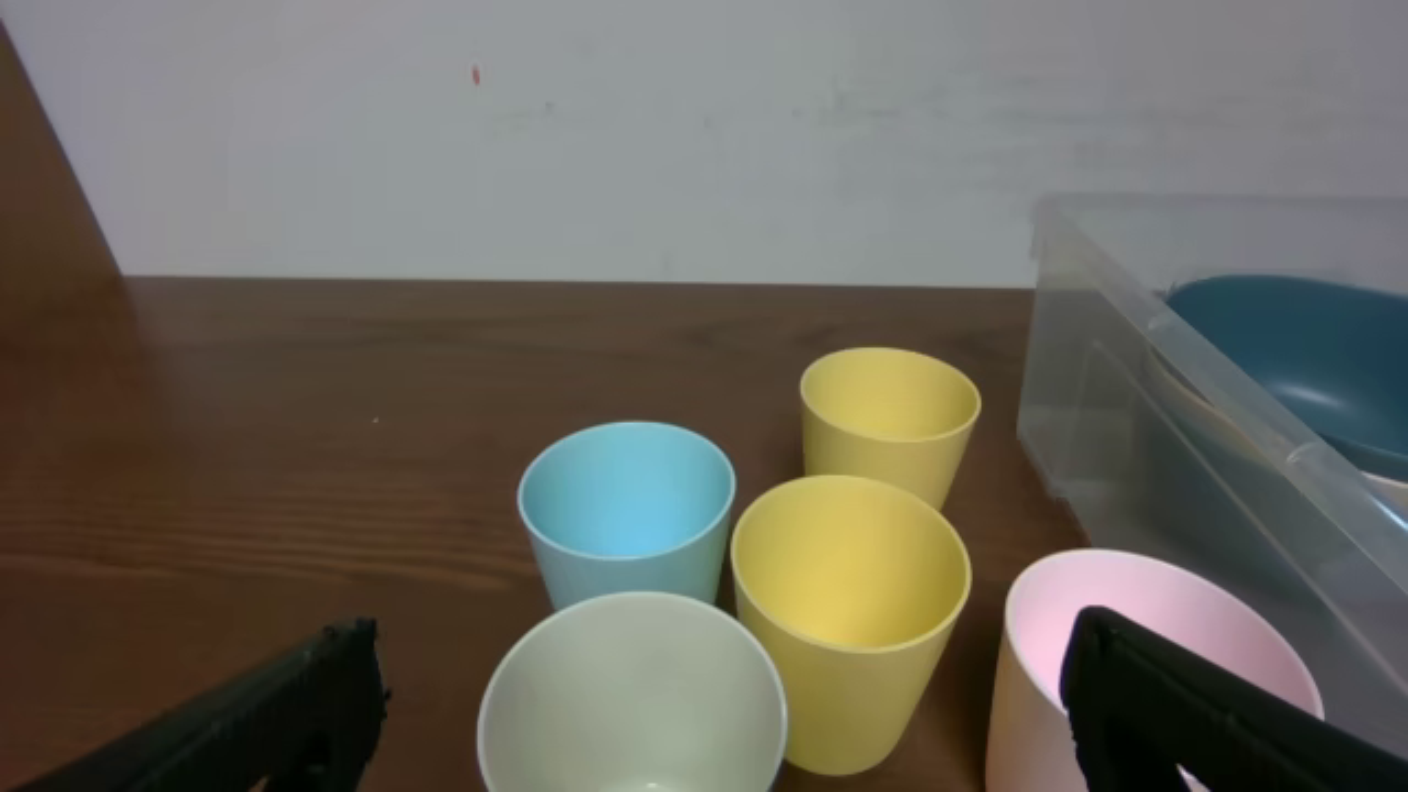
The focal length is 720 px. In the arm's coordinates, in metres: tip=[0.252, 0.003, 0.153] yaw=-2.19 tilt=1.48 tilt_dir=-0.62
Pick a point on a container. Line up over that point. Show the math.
Container: at (1204, 485)
Going straight down, the gripper lands: below the picture
Offset right in the picture ≈ 0.171 m
Offset up in the picture ≈ 0.127 m
Picture right, in the arm's axes = (cos(yaw), sin(yaw)) = (cos(-2.19), sin(-2.19)) = (-0.580, -0.814)
Picture up, in the arm's axes = (-sin(yaw), cos(yaw)) = (0.814, -0.580)
Move = offset right * picture right + offset up * picture up = 0.171 * (-0.580, -0.814) + 0.127 * (0.814, -0.580) = (0.004, -0.213) m
Target = tip + move = (0.252, 0.003) + (0.004, -0.213) = (0.256, -0.210) m
Length of the move = sqrt(0.004^2 + (-0.213)^2) = 0.213 m
Lined up before moving (within 0.02 m)? 0.213 >= 0.02, so no
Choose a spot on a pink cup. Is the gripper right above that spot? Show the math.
Pink cup: at (1160, 595)
Going straight down, the gripper lands: below the picture
Offset right in the picture ≈ 0.144 m
Offset up in the picture ≈ 0.094 m
Picture right, in the arm's axes = (cos(yaw), sin(yaw)) = (cos(-2.19), sin(-2.19)) = (-0.580, -0.814)
Picture up, in the arm's axes = (-sin(yaw), cos(yaw)) = (0.814, -0.580)
Move = offset right * picture right + offset up * picture up = 0.144 * (-0.580, -0.814) + 0.094 * (0.814, -0.580) = (-0.007, -0.172) m
Target = tip + move = (0.252, 0.003) + (-0.007, -0.172) = (0.245, -0.169) m
Length of the move = sqrt((-0.007)^2 + (-0.172)^2) = 0.172 m
Lined up (within 0.02 m)? 0.172 >= 0.02, so no
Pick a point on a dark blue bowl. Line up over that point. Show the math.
Dark blue bowl: at (1312, 333)
Going straight down, the gripper lands: below the picture
Offset right in the picture ≈ 0.319 m
Offset up in the picture ≈ 0.273 m
Picture right, in the arm's axes = (cos(yaw), sin(yaw)) = (cos(-2.19), sin(-2.19)) = (-0.580, -0.814)
Picture up, in the arm's axes = (-sin(yaw), cos(yaw)) = (0.814, -0.580)
Move = offset right * picture right + offset up * picture up = 0.319 * (-0.580, -0.814) + 0.273 * (0.814, -0.580) = (0.037, -0.418) m
Target = tip + move = (0.252, 0.003) + (0.037, -0.418) = (0.289, -0.415) m
Length of the move = sqrt(0.037^2 + (-0.418)^2) = 0.420 m
Lined up before moving (within 0.02 m)? 0.420 >= 0.02, so no
